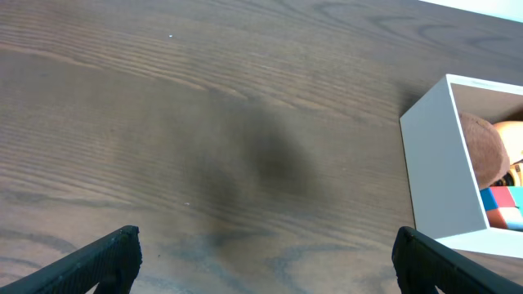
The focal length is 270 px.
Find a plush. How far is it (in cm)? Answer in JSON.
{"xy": [487, 152], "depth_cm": 29.8}
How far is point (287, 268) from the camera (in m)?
0.296
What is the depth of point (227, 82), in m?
0.402
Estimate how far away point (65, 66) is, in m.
0.380
